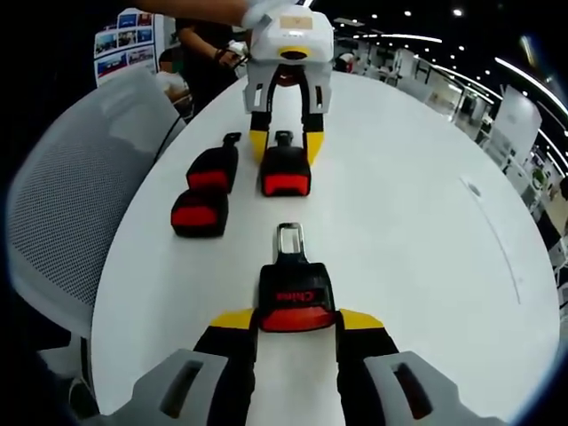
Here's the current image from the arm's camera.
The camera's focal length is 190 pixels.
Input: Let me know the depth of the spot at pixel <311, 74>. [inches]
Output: around 6.6 inches
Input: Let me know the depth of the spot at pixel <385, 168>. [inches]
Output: around 10.0 inches
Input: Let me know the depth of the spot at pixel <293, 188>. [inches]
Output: around 7.5 inches
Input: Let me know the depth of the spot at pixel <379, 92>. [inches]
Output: around 27.3 inches
